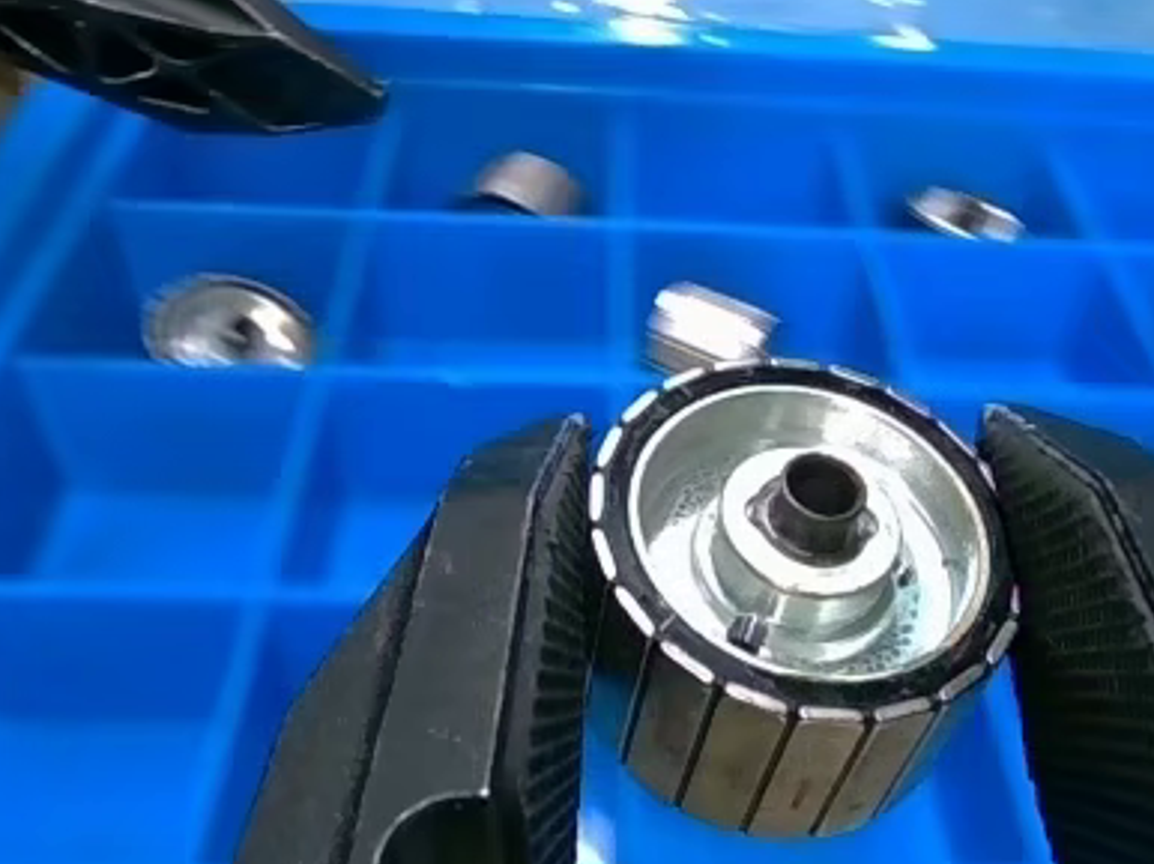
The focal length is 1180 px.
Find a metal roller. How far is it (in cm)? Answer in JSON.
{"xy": [793, 521], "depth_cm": 8.5}
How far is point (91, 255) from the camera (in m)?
0.24
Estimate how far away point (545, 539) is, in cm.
7.9
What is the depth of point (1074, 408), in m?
0.24
